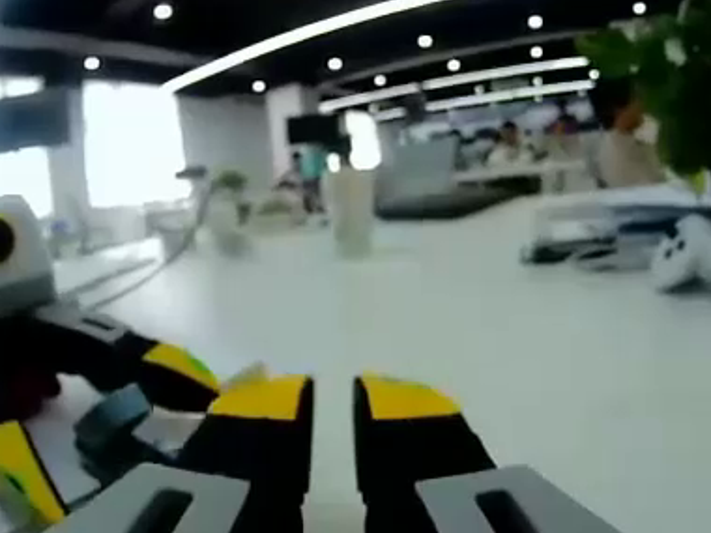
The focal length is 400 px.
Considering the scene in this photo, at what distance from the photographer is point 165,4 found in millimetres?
2992

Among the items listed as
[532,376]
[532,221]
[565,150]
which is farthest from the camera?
[565,150]

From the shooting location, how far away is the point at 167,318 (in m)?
0.377

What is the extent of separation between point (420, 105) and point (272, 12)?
1.981 metres

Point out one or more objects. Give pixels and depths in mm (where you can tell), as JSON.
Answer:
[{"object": "punch", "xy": [111, 421], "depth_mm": 135}, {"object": "white game controller", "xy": [687, 257]}]

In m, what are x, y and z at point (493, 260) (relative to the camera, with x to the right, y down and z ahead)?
(0.163, -0.003, 0.453)

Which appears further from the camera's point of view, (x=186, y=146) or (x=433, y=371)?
(x=186, y=146)

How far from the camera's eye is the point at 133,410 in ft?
0.464

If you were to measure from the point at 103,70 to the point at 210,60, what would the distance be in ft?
4.899

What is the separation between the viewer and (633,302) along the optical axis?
0.256 metres

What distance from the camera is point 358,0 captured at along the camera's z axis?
12.101 feet

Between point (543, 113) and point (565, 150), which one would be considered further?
point (543, 113)

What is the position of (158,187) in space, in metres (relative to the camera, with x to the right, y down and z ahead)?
(-2.623, -0.978, 4.754)

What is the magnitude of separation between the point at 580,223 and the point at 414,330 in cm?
25.8

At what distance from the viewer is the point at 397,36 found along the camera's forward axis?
4858 millimetres

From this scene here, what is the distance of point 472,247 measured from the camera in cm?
53.6

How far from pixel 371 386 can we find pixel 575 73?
20.846 ft

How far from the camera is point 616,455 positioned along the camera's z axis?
0.125m
